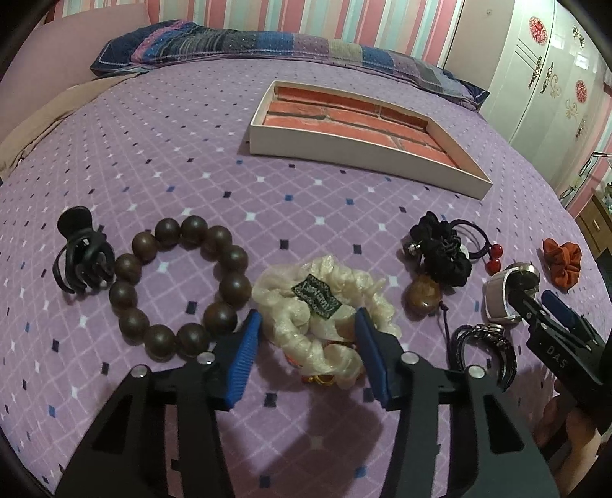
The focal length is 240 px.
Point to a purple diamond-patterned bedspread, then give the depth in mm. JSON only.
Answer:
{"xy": [191, 161], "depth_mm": 212}

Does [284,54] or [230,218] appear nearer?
[230,218]

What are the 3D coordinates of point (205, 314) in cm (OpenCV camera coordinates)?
(-5.4, 3.3, 11.4)

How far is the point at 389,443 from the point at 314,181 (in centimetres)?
21.6

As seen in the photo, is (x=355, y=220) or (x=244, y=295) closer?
(x=244, y=295)

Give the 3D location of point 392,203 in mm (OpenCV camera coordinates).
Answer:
(83, -45, 213)

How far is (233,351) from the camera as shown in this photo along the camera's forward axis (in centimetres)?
8.1

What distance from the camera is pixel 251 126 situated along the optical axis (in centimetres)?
20.7

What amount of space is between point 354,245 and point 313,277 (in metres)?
0.057

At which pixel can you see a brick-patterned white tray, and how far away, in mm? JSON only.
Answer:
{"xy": [367, 153], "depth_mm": 232}

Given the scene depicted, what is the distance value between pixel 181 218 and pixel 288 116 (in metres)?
0.244

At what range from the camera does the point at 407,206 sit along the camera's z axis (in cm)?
21.5

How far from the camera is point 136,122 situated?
0.276 meters

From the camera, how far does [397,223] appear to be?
0.195 metres

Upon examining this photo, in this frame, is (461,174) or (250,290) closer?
(250,290)

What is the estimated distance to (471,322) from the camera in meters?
0.143

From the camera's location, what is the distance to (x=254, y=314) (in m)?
0.109

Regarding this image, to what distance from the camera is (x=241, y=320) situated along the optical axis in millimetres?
128

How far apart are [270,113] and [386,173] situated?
0.657ft
